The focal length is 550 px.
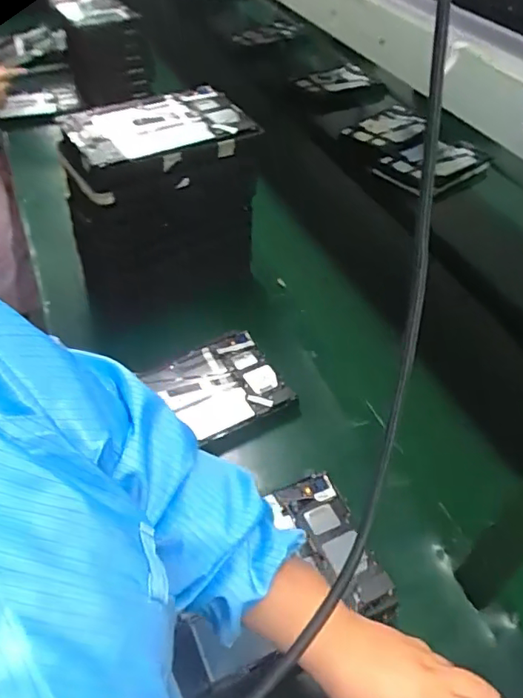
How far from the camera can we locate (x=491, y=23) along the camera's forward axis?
0.46m

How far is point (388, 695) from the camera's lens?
36.7cm

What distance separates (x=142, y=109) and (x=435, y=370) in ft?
2.12

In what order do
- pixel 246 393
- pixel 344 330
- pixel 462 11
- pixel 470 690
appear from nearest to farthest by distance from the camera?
1. pixel 470 690
2. pixel 462 11
3. pixel 246 393
4. pixel 344 330

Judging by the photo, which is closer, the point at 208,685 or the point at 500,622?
the point at 208,685

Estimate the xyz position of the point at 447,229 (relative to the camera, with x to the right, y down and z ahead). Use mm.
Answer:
(405, -261, 1195)

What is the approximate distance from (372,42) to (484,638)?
1.957 feet

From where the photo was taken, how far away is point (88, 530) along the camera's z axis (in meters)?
0.25

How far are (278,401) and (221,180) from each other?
0.31m

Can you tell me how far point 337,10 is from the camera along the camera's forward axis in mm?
530

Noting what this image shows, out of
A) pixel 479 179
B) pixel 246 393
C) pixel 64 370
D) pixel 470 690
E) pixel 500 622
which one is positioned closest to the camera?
pixel 64 370

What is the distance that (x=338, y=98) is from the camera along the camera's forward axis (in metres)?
1.33

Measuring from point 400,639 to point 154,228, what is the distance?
0.58 m

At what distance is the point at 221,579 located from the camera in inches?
14.05

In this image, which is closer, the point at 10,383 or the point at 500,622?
the point at 10,383

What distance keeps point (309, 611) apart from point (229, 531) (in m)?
0.09

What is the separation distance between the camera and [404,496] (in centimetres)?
65.4

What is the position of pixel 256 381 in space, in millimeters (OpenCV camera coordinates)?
(-7, 44, 740)

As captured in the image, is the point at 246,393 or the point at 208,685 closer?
the point at 208,685

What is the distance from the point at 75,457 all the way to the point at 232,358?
0.49m

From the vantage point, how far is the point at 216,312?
36.36 inches

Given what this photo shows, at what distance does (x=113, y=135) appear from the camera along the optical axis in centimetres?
71.8

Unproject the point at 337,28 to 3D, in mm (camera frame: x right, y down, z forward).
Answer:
(77, -325, 556)
